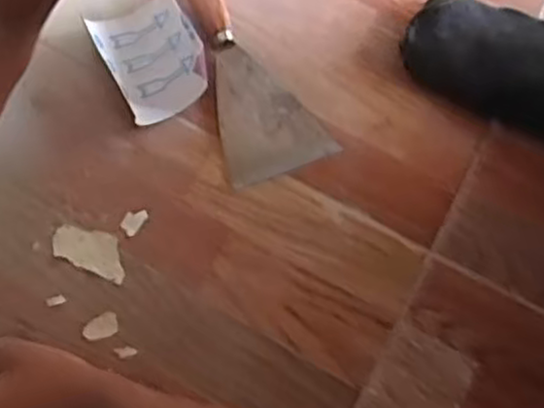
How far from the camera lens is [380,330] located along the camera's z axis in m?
0.54

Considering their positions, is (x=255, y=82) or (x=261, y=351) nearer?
(x=261, y=351)

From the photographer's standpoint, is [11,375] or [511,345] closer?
[11,375]

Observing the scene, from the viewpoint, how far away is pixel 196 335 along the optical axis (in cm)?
51.6

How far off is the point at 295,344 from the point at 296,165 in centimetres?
13.5

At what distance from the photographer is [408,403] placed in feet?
1.71

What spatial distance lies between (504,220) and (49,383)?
34.7cm

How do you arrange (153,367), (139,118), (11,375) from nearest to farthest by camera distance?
1. (11,375)
2. (153,367)
3. (139,118)

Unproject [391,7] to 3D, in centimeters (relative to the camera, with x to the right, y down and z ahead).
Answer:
(9.8, -16.4, 64.0)

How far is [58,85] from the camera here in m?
0.56

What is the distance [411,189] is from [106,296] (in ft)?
0.80

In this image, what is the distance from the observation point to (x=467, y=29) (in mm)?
619

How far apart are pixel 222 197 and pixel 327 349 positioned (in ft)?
0.43

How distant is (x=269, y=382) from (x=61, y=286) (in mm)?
157

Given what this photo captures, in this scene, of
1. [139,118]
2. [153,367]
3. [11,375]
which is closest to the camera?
[11,375]

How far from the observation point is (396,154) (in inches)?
23.45

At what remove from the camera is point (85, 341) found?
1.640 ft

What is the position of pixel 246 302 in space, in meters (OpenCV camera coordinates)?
(-0.019, 0.069, 0.531)

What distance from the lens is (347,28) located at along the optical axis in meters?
0.62

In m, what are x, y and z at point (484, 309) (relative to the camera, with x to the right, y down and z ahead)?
(0.145, 0.073, 0.554)

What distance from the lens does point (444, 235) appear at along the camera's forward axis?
574mm

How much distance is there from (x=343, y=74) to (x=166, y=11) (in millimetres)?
149

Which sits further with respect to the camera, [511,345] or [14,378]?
[511,345]
